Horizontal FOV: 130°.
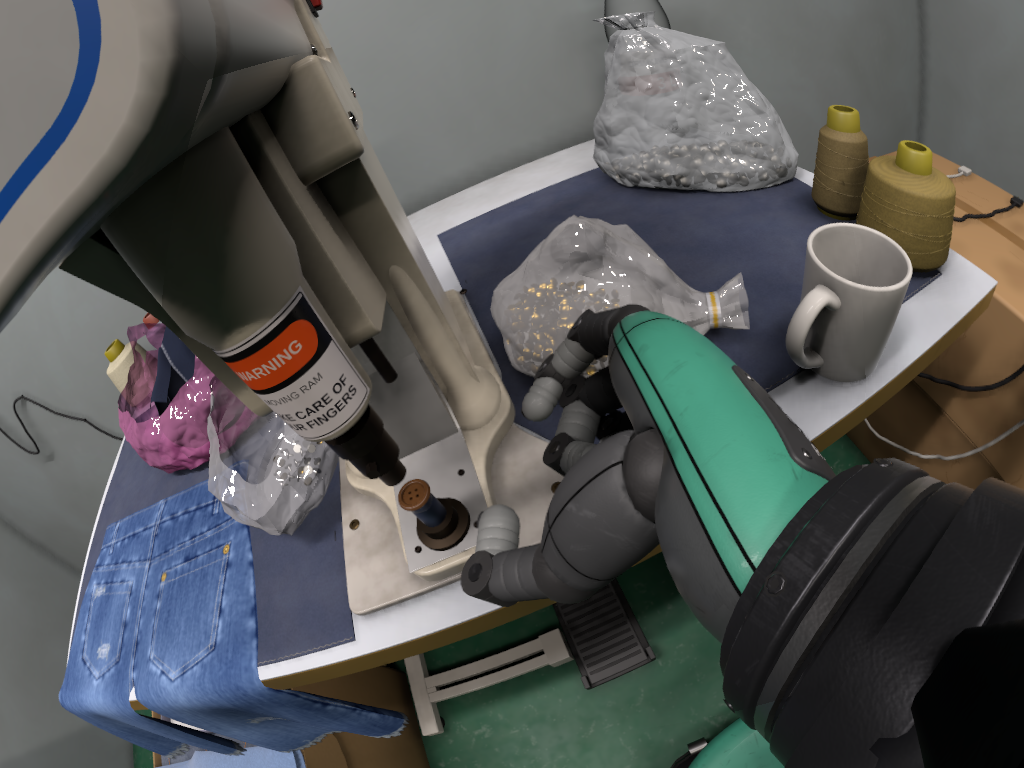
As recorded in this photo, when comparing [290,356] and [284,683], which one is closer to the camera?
[290,356]

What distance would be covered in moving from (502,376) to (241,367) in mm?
268

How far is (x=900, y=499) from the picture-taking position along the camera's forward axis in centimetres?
4.9

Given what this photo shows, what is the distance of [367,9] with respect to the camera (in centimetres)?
52.6

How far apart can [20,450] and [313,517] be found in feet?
4.232

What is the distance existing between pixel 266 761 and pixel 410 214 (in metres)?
0.990

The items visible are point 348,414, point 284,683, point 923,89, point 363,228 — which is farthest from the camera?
point 923,89

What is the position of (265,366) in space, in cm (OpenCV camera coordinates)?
(-9.1, -0.6, 15.0)

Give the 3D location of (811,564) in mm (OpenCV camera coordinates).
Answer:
(44, 26, 52)

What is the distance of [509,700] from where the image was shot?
828 mm

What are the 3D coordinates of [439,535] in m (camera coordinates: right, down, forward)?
(-0.046, 0.096, 0.271)

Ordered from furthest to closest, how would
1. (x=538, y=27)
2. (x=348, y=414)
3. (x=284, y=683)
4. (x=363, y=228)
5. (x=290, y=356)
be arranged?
(x=538, y=27) > (x=284, y=683) > (x=363, y=228) > (x=348, y=414) > (x=290, y=356)

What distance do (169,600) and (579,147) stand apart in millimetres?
921

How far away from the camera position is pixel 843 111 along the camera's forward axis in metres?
0.336

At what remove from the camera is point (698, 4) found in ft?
2.086

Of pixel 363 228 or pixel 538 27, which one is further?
pixel 538 27

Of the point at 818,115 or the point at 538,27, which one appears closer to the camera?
the point at 538,27

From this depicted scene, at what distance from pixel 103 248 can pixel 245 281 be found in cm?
6.4

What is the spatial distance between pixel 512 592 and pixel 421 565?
160mm

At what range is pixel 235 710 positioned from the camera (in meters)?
0.273

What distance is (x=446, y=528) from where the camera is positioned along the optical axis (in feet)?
0.885

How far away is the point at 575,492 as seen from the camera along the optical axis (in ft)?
0.341

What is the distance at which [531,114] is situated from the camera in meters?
0.732
